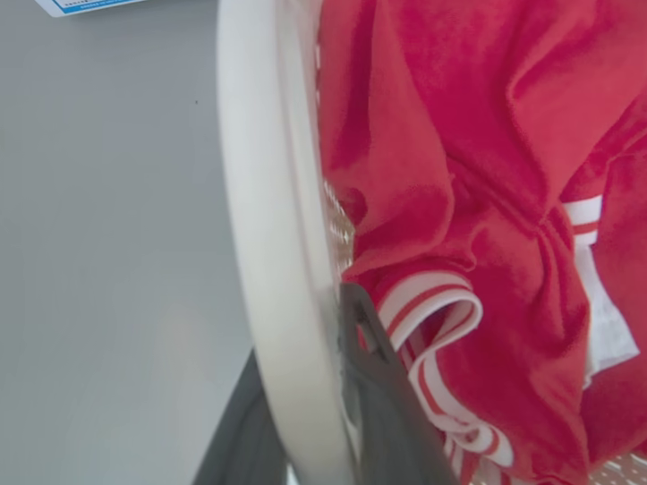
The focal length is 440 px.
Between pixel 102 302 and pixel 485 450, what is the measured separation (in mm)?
195

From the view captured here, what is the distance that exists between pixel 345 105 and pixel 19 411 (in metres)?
0.243

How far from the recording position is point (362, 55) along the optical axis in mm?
115

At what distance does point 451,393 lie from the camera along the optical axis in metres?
0.140

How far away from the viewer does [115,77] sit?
0.742ft

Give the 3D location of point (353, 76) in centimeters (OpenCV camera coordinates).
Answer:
(0.8, -4.4, 11.6)

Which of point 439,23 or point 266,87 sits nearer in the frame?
point 266,87

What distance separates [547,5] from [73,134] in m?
0.223

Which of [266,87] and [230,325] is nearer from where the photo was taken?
[266,87]

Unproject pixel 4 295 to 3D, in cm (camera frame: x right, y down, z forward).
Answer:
(-17.1, 2.9, 23.3)

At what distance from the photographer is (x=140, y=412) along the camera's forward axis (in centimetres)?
23.2

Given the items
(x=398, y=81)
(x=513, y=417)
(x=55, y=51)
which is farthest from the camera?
(x=55, y=51)

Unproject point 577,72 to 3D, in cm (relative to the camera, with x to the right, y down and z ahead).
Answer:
(7.5, -5.0, 12.5)

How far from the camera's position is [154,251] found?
22.9 cm

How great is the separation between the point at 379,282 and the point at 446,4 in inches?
3.15

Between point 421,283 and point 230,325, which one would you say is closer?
point 421,283

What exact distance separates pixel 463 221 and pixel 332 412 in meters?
0.079

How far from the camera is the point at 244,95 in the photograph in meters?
0.063

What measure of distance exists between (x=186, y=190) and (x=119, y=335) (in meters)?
0.084

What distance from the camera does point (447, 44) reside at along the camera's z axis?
121mm

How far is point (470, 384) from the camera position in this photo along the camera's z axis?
142 mm

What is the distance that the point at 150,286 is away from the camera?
22.9cm

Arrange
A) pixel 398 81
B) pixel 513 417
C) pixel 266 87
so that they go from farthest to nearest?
pixel 513 417, pixel 398 81, pixel 266 87
